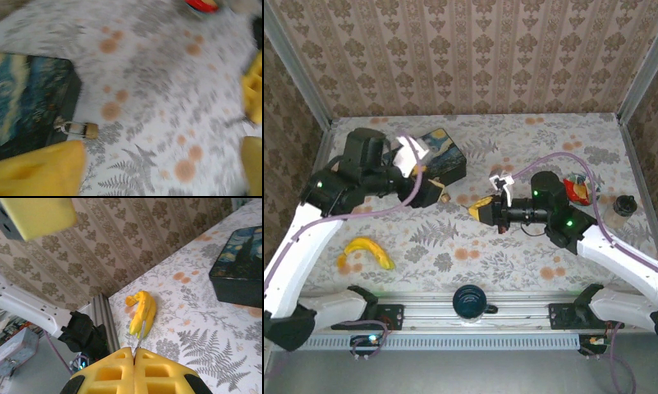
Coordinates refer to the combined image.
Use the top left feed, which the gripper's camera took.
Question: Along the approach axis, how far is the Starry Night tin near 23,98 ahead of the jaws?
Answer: 22.3 cm

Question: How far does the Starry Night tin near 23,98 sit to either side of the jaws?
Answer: left 23.7 cm

